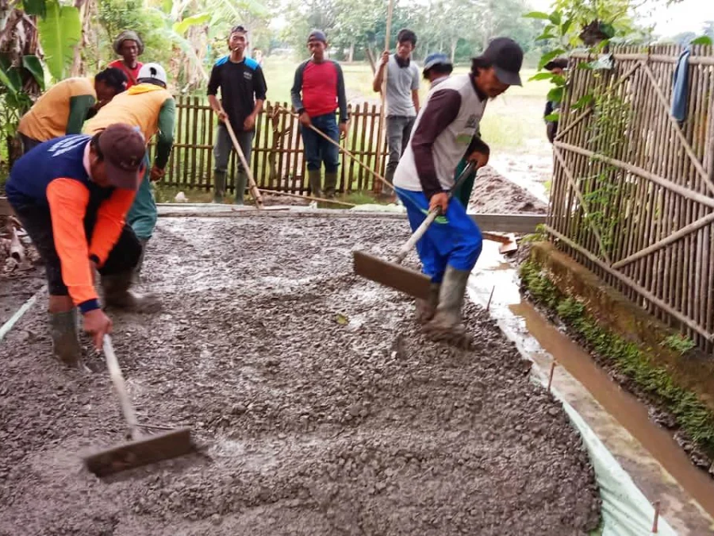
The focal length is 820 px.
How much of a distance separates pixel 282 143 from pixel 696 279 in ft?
18.6

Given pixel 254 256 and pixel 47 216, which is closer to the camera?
pixel 47 216

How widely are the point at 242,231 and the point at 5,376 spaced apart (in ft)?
10.3

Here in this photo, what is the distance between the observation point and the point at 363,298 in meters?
5.03

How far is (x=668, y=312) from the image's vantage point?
4.50 metres

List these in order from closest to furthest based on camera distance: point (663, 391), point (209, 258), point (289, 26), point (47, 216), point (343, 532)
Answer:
1. point (343, 532)
2. point (47, 216)
3. point (663, 391)
4. point (209, 258)
5. point (289, 26)

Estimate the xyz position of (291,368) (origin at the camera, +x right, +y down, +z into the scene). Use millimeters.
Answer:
(-315, 484, 3943)

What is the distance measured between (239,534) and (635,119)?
3518mm

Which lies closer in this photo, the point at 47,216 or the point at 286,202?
the point at 47,216

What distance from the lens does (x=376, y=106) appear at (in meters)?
9.77

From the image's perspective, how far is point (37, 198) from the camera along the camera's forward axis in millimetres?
3502

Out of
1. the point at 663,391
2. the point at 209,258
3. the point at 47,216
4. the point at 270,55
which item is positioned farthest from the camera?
the point at 270,55

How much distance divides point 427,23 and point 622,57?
11.3 meters

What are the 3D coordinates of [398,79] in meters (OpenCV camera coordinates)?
(0.41, -1.87, 8.15)

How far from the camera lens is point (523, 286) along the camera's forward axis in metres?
6.17

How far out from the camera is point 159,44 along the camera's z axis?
13.2m

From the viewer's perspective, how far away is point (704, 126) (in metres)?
4.26

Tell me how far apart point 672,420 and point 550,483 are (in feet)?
4.42

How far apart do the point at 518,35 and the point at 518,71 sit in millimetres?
13765

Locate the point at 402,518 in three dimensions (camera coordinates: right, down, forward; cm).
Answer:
(16, 86, 284)

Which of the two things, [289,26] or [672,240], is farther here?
[289,26]

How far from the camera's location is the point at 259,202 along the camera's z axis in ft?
24.2

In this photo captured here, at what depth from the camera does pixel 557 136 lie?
19.6 ft
